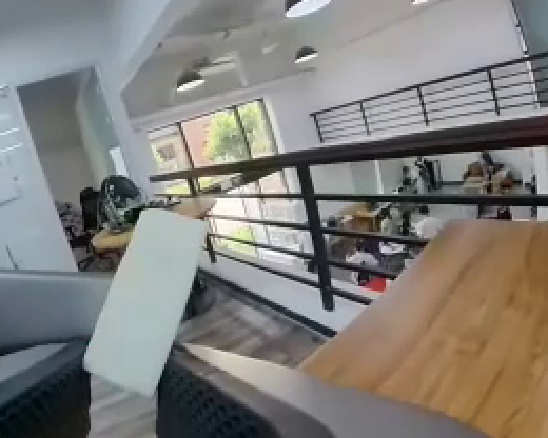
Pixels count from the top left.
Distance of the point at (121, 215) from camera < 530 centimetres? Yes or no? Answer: yes
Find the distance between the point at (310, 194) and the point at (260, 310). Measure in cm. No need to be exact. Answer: That's roughly 98 centimetres.
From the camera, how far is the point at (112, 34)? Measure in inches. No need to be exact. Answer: I'd estimate 106 inches.
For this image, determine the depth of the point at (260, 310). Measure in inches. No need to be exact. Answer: 92 inches.
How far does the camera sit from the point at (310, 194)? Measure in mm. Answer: About 1801 millimetres from the camera.
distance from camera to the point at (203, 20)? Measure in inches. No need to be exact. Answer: Somewhere near 206 inches.
